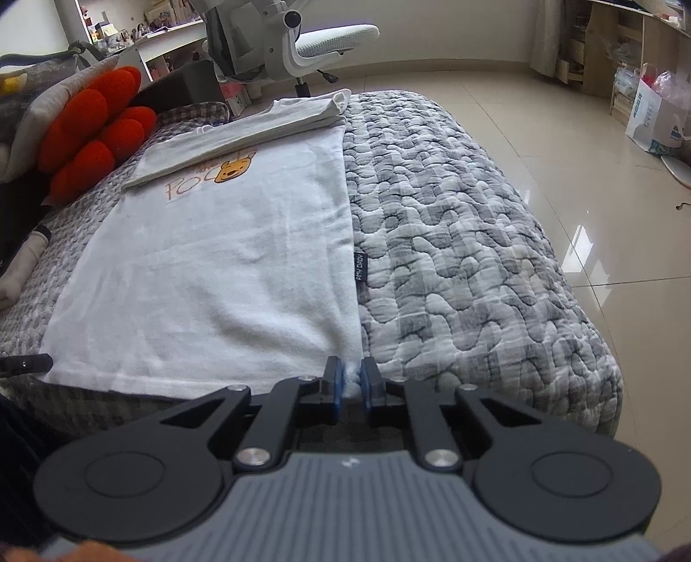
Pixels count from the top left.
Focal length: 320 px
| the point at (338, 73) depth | 1.906 meters |
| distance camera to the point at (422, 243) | 0.218 meters |
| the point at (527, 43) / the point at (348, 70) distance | 1.339 meters |
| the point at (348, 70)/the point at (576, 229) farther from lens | the point at (348, 70) |
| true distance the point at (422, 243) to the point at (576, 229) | 0.790 meters |
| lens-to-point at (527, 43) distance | 1.494 meters |
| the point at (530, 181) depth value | 0.884 meters |
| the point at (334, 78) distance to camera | 0.935 meters |
